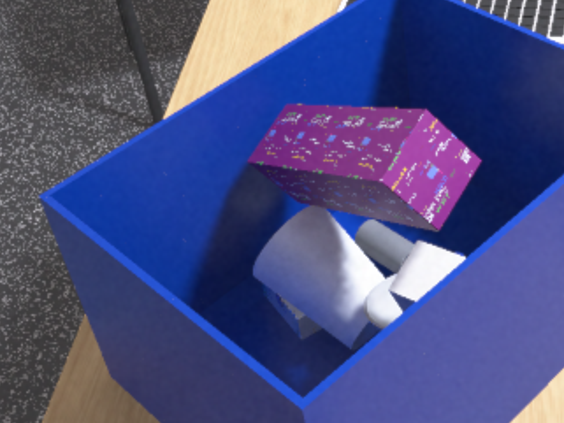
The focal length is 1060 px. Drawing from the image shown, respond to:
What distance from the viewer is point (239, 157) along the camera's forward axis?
94.9cm

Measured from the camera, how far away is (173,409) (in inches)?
34.39

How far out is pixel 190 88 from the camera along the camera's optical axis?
1.284m

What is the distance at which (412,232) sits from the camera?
104.4cm

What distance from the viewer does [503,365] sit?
2.668 ft

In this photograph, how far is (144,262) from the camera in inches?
36.60

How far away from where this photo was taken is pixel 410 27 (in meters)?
1.014

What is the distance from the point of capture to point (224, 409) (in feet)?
2.514

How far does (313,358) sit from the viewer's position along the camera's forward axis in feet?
3.114

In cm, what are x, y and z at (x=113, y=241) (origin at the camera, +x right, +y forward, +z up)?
(-13.8, 89.3, -2.4)
